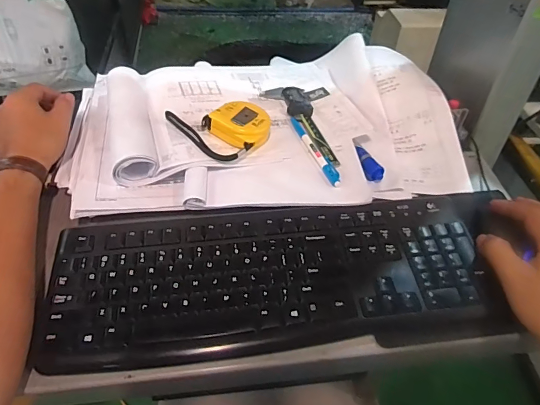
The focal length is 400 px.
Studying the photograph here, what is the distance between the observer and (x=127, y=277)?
15.38 inches

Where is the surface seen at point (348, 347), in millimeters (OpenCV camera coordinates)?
(74, 137, 375)

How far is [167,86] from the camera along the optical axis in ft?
1.833

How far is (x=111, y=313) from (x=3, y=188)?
17.3 cm

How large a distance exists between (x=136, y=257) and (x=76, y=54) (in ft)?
1.650

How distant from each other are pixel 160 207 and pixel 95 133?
169 mm

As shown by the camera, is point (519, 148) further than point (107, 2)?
No

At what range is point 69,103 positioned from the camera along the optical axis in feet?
1.737

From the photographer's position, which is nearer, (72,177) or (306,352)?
(306,352)

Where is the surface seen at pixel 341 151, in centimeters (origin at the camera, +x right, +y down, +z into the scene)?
(9.2, -6.6, 51.3)

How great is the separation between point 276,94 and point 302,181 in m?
0.189

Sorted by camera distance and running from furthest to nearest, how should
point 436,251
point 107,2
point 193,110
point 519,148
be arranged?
1. point 107,2
2. point 519,148
3. point 193,110
4. point 436,251

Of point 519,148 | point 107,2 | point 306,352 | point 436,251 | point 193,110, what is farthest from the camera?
point 107,2

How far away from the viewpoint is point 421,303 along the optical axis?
38.7 cm

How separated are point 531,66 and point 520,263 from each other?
0.304 metres

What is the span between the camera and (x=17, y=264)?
0.374m

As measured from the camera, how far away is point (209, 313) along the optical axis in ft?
1.217

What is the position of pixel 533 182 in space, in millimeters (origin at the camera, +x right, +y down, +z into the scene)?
(837, -63, 1268)

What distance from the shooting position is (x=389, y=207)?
1.498 feet

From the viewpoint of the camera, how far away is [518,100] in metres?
0.564

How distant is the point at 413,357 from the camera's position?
119.7 cm

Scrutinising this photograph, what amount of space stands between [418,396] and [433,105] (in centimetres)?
96.5

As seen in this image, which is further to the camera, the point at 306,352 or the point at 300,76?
the point at 300,76
